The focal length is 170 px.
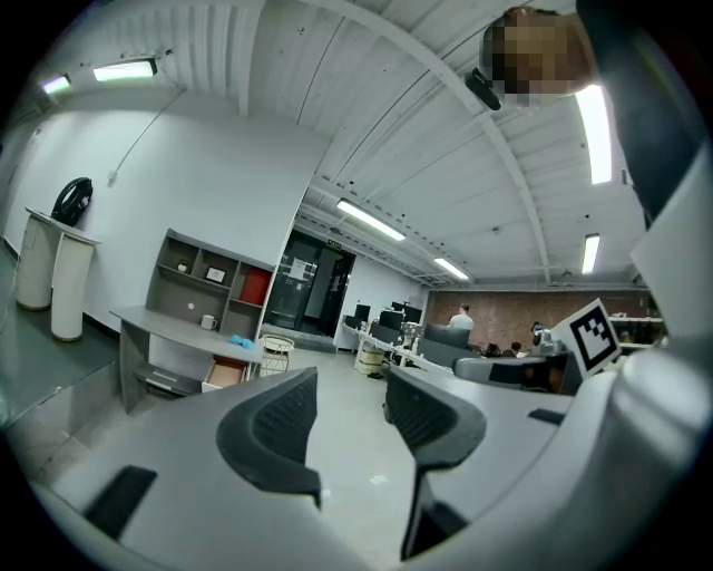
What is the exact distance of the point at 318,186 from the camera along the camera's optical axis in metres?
2.22

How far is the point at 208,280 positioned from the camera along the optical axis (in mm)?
1029

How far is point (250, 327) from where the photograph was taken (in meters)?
1.20

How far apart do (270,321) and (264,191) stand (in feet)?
10.56

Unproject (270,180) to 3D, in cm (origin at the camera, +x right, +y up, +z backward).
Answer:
(-78.5, 94.9, -127.7)

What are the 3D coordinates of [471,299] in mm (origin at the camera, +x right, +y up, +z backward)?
(3426, -438, -4433)

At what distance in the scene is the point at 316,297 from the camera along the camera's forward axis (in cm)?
460.4

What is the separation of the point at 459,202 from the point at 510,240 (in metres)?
1.33

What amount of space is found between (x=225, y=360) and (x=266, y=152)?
178.7 centimetres

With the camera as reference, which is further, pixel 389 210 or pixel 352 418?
pixel 389 210

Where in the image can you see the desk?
[179,330]

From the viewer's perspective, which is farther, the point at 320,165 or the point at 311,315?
the point at 311,315

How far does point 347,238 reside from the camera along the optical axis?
4176mm

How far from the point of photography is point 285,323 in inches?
152.99

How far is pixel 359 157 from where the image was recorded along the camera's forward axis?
1.79 m

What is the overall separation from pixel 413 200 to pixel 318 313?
144.70 inches

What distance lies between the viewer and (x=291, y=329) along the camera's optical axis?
3.92m

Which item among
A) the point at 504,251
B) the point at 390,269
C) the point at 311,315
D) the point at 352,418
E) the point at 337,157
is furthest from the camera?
the point at 390,269
